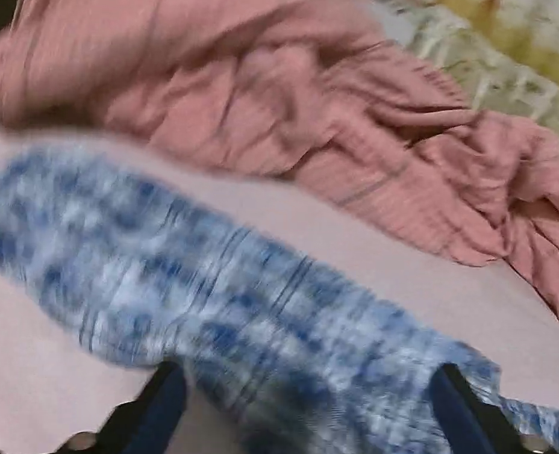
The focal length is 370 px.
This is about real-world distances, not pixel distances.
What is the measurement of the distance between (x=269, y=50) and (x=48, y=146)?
0.24 m

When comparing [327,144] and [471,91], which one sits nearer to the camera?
[327,144]

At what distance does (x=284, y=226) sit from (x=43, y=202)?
0.695 ft

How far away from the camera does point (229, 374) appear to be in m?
0.18

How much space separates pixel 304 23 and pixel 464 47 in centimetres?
70.4

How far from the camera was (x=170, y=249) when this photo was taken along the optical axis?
0.742ft

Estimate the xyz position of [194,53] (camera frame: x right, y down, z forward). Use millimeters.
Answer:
(-83, -169, 323)

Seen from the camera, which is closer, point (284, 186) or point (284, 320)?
point (284, 320)

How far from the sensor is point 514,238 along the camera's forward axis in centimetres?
48.8

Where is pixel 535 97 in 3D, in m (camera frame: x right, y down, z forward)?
(0.635, -0.350, 0.733)

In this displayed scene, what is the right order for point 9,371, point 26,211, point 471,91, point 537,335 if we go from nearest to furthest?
point 9,371 < point 26,211 < point 537,335 < point 471,91

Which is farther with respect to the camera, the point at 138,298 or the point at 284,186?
the point at 284,186

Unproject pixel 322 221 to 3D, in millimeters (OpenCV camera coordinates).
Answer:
(44, -6, 377)

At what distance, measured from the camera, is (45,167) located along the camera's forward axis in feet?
0.79

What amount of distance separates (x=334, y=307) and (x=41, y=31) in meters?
0.35

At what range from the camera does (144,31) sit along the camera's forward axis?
0.28 meters

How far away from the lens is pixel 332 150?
0.41 metres

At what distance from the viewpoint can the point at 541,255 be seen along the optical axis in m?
0.46

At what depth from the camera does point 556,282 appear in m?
0.44

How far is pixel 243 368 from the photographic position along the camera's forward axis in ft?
0.61

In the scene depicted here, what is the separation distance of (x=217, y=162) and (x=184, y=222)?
0.437 ft

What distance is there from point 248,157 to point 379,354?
0.24 m

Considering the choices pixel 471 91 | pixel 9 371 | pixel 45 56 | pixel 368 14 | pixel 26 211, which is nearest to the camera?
pixel 9 371
